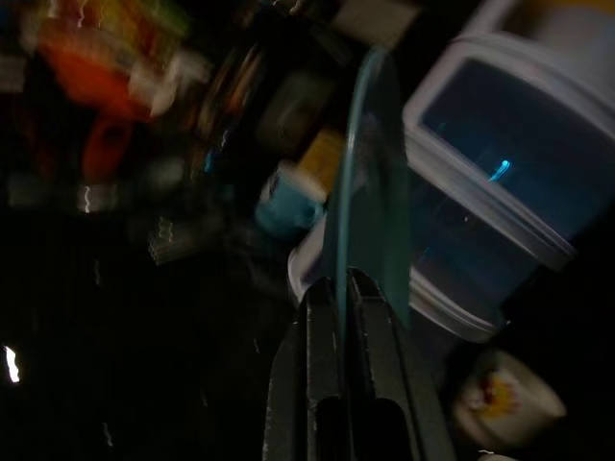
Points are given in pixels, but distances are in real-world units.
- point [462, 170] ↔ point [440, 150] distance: 2.8 centimetres
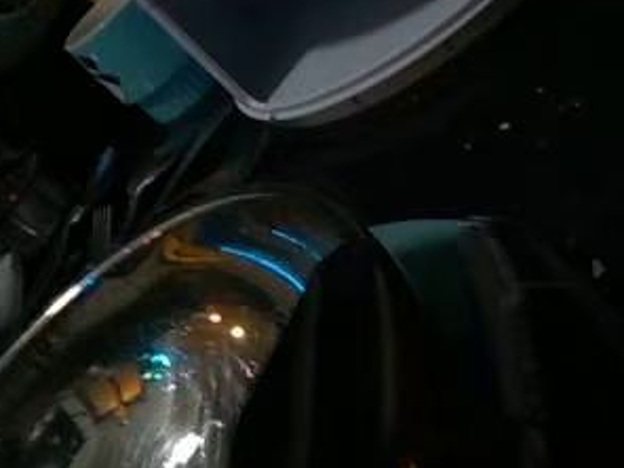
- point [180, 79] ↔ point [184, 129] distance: 4.3 centimetres
